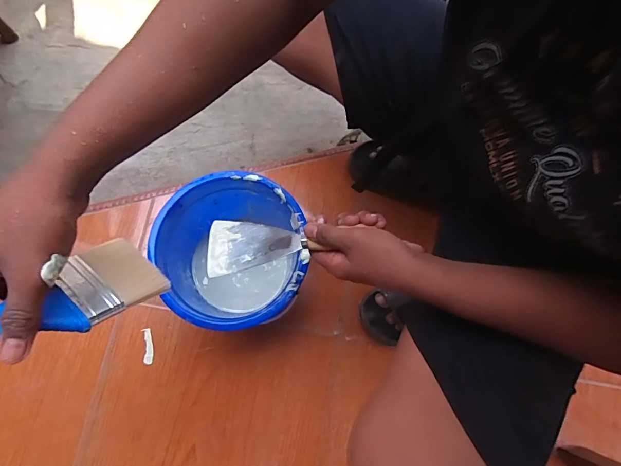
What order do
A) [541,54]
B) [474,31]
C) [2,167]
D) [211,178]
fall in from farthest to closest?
1. [2,167]
2. [211,178]
3. [474,31]
4. [541,54]

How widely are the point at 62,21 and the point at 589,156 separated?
113.0 centimetres

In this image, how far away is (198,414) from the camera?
2.185 feet

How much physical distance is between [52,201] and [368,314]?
0.583 m

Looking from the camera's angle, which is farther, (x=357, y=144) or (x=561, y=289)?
(x=357, y=144)

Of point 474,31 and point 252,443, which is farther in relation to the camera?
point 252,443

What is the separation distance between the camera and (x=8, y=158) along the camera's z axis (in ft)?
2.713

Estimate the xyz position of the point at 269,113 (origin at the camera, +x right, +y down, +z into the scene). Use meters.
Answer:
(-0.096, -0.280, 0.896)

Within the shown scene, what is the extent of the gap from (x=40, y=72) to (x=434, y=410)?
41.22 inches

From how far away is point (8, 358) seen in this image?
26.1cm

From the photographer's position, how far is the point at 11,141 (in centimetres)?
83.8

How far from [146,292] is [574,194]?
35.2 cm

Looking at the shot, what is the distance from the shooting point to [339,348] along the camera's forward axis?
2.379ft

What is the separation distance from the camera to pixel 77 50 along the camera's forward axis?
0.902 meters

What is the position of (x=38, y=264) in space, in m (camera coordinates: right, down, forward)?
(-0.183, 0.021, 0.256)

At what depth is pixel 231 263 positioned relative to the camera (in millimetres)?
452

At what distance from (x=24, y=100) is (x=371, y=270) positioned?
0.920m

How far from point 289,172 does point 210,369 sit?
0.410 meters

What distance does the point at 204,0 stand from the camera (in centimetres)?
27.0

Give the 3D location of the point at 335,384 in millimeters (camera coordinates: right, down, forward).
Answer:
(46, 282, 708)

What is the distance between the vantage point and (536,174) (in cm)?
28.3

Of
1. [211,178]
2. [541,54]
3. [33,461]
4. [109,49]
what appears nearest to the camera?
[541,54]

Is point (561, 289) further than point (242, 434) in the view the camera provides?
No
